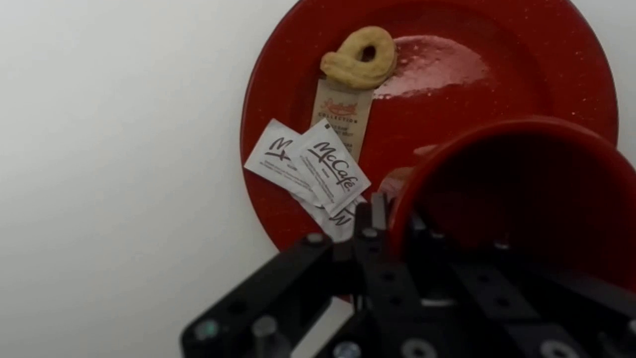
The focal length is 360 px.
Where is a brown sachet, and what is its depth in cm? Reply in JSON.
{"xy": [342, 114], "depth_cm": 27.0}
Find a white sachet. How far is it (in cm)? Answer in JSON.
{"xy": [329, 167], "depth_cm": 26.6}
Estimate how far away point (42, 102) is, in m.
0.296
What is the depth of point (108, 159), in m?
0.298
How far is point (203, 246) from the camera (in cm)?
30.1
